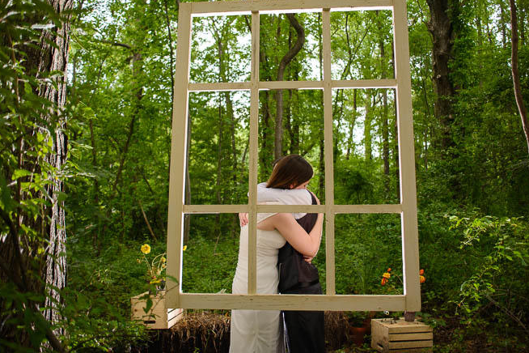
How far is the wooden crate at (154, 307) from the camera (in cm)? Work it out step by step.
Edge pixels: (131, 309), (184, 310)
Actual size ≈ 35.9 cm
Apparent size = √((184 − 131)² + (310 − 309)²) = 53 px
Focal length ≈ 460 px
Depth = focal length × actual size ÷ apparent size = 460 × 35.9 ÷ 53 = 311.6 cm
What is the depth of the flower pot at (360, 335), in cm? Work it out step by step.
Edge pixels: (359, 326), (359, 346)
Actual size ≈ 15.3 cm
Apparent size = 346 − 326 = 20 px
Depth = focal length × actual size ÷ apparent size = 460 × 15.3 ÷ 20 = 351.9 cm
